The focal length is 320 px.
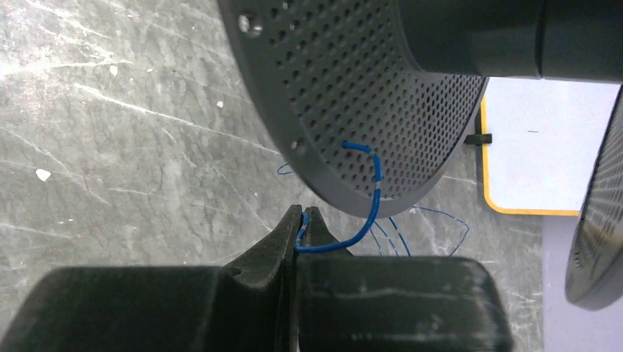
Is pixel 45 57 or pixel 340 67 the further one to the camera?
pixel 45 57

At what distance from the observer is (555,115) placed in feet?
1.240

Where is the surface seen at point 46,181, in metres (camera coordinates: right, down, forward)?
(-0.230, 0.006, 0.268)

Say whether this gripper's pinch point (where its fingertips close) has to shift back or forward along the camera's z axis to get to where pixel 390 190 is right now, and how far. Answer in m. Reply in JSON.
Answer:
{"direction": "back", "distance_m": 0.030}

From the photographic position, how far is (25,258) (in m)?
0.265

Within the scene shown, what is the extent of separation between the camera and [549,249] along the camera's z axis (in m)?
0.512

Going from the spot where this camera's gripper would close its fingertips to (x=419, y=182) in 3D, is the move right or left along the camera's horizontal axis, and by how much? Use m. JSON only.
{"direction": "right", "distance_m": 0.050}

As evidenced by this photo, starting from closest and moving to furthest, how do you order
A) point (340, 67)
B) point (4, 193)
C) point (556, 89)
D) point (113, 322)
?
1. point (113, 322)
2. point (340, 67)
3. point (4, 193)
4. point (556, 89)

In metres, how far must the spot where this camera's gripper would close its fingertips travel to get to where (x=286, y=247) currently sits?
0.056

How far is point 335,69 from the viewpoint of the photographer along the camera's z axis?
8.1cm

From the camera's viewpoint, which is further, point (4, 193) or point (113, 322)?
point (4, 193)

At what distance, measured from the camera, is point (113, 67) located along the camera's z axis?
0.283 m

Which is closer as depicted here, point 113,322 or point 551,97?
point 113,322

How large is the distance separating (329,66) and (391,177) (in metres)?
0.053

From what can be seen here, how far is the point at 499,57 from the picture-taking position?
0.307 ft

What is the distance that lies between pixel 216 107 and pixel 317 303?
0.314m

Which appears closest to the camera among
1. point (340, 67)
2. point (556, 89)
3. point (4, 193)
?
point (340, 67)

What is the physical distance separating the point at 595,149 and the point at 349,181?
1.334ft

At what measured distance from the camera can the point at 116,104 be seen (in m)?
0.285

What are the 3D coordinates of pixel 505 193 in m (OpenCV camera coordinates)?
(0.245, 0.025, 0.413)

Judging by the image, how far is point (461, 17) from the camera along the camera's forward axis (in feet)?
0.287

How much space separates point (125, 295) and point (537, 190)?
46.6cm

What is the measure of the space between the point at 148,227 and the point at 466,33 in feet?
0.997

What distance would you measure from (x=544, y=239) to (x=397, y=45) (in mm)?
562

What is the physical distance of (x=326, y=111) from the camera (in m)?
0.082

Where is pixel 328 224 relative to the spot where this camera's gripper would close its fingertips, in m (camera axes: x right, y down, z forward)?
(0.019, 0.039, 0.220)

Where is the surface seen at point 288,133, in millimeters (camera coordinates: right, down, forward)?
(-7, -10, 74)
